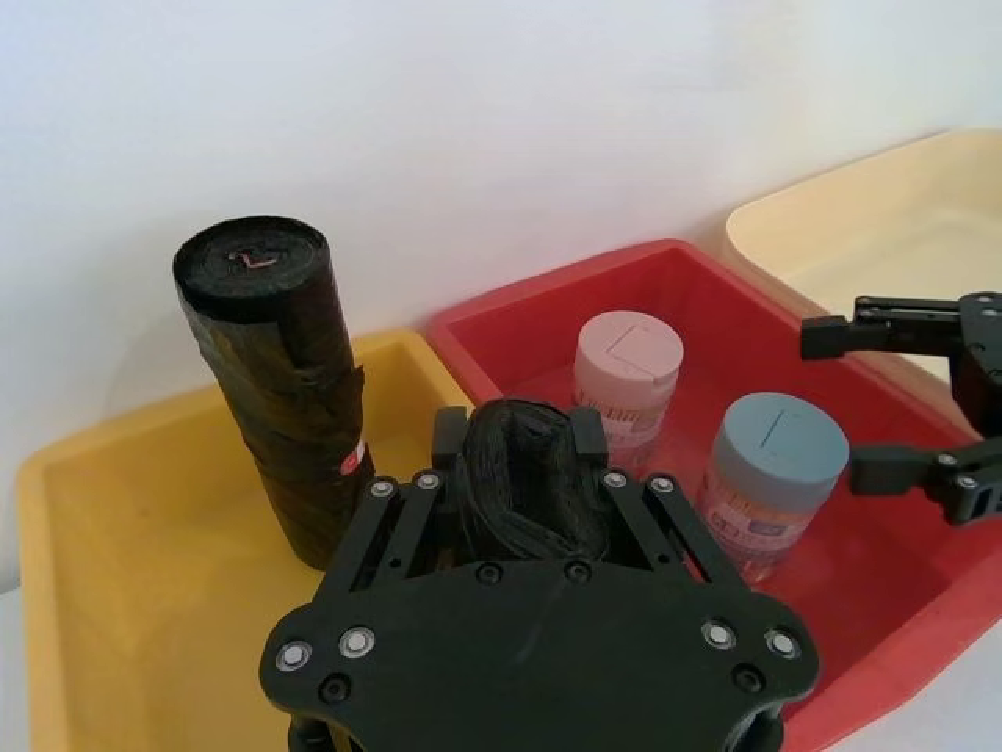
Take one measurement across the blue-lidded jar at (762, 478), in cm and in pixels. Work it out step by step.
Physical size: about 5.1 cm
Endpoints: (712, 442), (815, 516)
Apparent size = sqrt((815 - 712)^2 + (516 - 442)^2) = 127 px
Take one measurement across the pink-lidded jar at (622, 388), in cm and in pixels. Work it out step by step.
Physical size: about 4.6 cm
Endpoints: (575, 376), (668, 400)
Apparent size = sqrt((668 - 575)^2 + (400 - 376)^2) = 96 px
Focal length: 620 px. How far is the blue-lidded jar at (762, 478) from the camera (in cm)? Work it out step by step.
Depth = focal length * physical size / apparent size = 620 * 5.1 / 127 = 24.9 cm
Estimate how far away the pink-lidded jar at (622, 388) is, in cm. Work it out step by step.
Depth = focal length * physical size / apparent size = 620 * 4.6 / 96 = 29.7 cm
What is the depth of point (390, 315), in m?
0.313
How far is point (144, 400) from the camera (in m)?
0.267
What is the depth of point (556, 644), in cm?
9.6
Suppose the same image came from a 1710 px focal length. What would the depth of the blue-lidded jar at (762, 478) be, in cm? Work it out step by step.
Depth = focal length * physical size / apparent size = 1710 * 5.1 / 127 = 68.7 cm
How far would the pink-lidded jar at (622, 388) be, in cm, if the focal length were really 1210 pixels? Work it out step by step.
Depth = focal length * physical size / apparent size = 1210 * 4.6 / 96 = 58.0 cm
